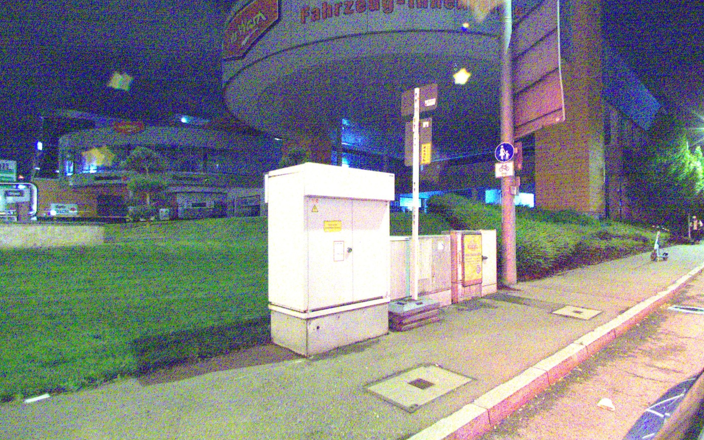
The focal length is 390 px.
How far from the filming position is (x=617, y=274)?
9.83 meters

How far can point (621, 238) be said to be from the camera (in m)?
18.6

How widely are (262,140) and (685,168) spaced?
45.2 metres

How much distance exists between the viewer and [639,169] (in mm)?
30510

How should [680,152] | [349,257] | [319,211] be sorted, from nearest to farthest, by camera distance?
[319,211], [349,257], [680,152]

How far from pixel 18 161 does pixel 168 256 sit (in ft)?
197

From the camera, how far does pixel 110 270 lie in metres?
5.63

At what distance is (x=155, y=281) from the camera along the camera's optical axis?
5559mm

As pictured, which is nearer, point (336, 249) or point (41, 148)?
point (336, 249)

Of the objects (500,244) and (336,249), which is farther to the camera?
(500,244)

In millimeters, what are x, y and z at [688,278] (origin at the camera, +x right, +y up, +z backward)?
(8043, -1354, -9294)

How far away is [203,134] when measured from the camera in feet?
161

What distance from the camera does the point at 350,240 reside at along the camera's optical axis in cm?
428

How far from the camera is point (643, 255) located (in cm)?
1540

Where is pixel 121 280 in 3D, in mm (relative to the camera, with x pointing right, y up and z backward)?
(-3223, -805, -5364)

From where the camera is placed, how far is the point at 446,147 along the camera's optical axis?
172 ft

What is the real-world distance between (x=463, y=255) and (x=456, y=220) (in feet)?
25.9

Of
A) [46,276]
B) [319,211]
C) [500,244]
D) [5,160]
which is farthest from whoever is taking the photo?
[5,160]

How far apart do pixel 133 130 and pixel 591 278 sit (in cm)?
5124

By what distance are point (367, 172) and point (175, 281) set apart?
3395mm

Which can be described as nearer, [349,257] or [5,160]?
[349,257]

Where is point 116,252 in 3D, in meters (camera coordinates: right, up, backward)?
(-3.95, -0.51, -6.43)

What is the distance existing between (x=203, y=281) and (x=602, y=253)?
47.2ft
